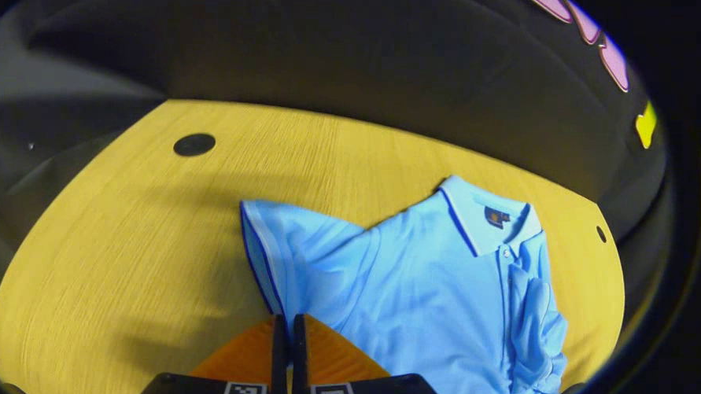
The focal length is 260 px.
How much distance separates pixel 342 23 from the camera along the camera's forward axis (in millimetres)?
209

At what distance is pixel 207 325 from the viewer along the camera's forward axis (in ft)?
0.422

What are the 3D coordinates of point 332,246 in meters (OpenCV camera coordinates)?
(-0.013, 0.044, 0.195)

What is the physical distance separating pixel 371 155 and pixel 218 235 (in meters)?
0.205

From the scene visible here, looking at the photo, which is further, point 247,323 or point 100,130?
point 100,130

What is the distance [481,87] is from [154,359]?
17.65 inches

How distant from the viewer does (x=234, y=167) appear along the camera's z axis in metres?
0.240

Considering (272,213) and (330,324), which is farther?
(272,213)

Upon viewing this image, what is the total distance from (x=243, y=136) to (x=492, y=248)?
324 millimetres

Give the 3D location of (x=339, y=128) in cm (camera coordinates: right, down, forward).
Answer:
(-1.2, -10.6, 33.4)

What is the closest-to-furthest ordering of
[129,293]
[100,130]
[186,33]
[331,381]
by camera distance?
[331,381]
[129,293]
[186,33]
[100,130]

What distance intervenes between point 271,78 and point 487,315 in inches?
15.07

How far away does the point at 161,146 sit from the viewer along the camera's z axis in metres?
0.239

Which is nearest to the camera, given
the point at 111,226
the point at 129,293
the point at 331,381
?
the point at 331,381

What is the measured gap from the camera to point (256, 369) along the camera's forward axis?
0.070m

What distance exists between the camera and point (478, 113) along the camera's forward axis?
30.8cm

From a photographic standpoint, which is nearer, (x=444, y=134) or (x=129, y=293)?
(x=129, y=293)

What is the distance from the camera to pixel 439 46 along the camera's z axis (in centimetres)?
22.5

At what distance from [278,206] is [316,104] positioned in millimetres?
200

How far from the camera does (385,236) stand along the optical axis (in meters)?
0.215

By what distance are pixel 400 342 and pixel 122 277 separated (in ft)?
0.733

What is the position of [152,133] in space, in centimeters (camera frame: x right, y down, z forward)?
(-26.2, -10.5, 25.3)

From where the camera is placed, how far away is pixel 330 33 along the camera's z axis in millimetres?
222
